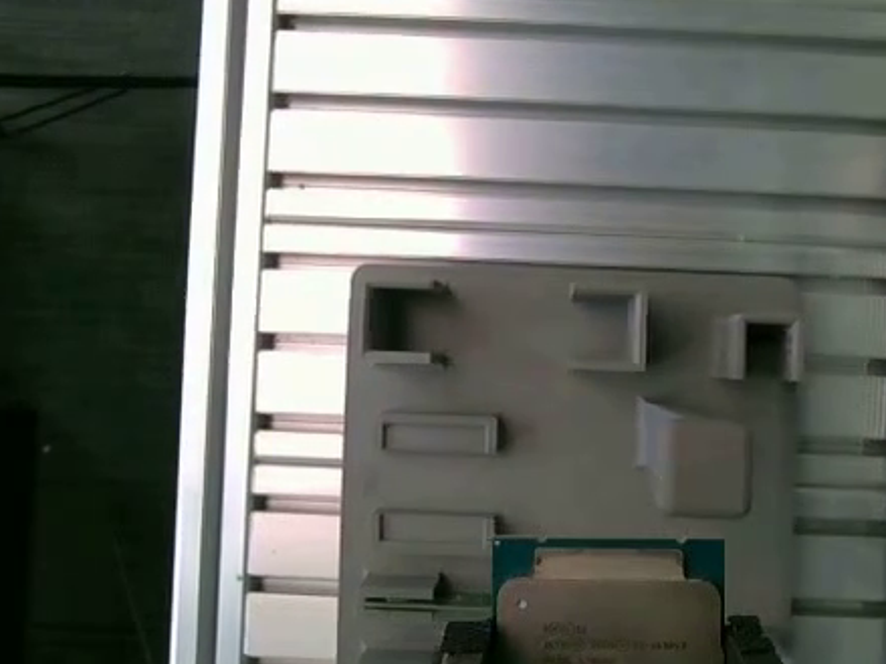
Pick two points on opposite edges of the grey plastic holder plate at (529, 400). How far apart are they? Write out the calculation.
True span ≈ 21.4 cm
Opposite edges: (345, 476), (789, 492)
Span in the image = √((789 − 345)² + (492 − 476)²) = 444 px
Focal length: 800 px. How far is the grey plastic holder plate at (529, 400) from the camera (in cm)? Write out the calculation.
Depth = focal length × true span ÷ span in the image = 800 × 21.4 ÷ 444 = 38.6 cm
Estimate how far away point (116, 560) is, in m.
1.23
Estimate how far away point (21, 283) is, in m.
1.25
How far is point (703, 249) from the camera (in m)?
0.40
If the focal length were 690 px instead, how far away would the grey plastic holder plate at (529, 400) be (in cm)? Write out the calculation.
Depth = focal length × true span ÷ span in the image = 690 × 21.4 ÷ 444 = 33.3 cm
